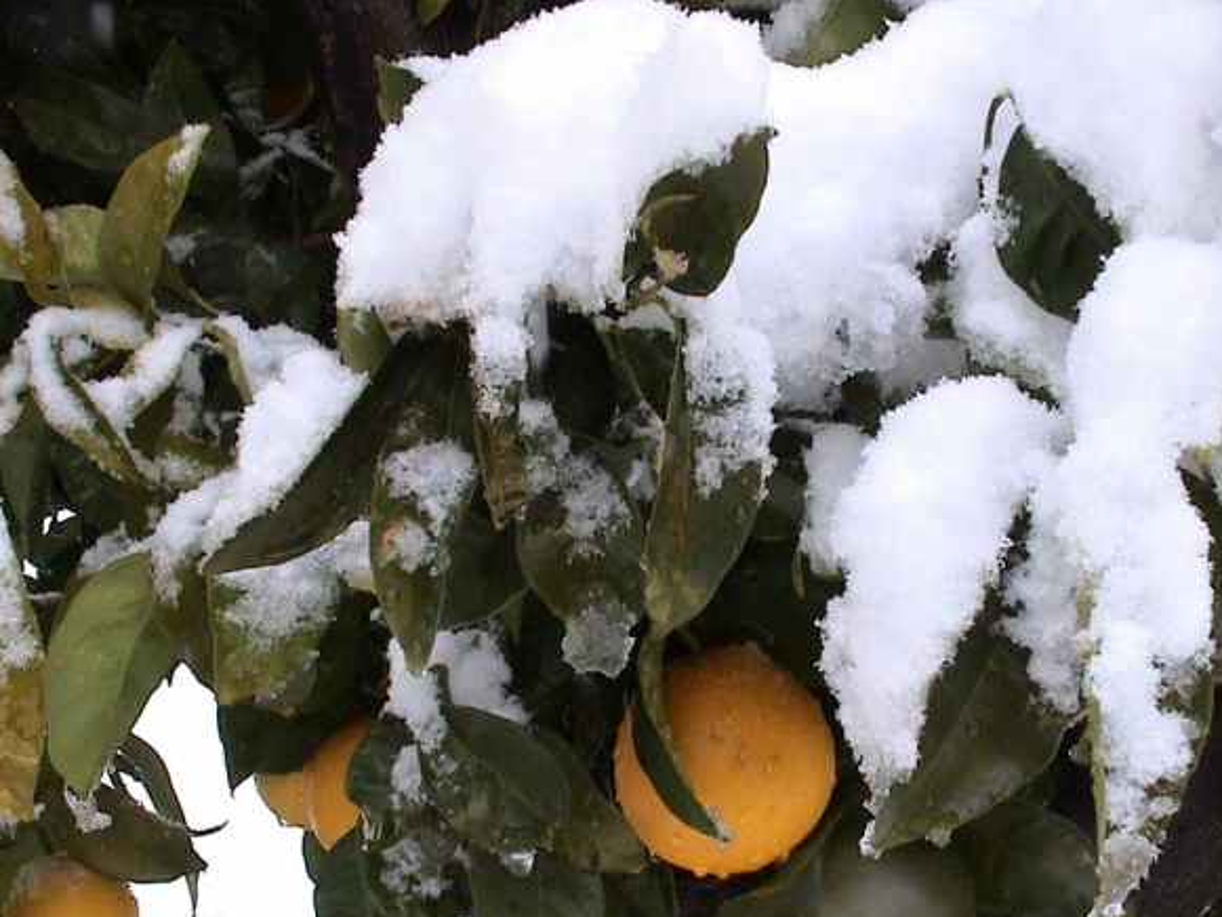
need width of the ripe orange at x=735, y=762
[cm] No need to be exact. Just the number.
Answer: 8
Give an estimate of the distance between the green leaf at x=421, y=501 and the ripe orange at x=735, y=762. [cm] No need to be exact. Just the number.
Answer: 17
What does the green leaf at x=421, y=501 measure lengthwise? [cm] No need to be exact. Just the number.
Answer: 9
Please report the distance between the lens and the green leaf at x=421, y=501. [cm] No need to be exact. Just the number.
Answer: 60
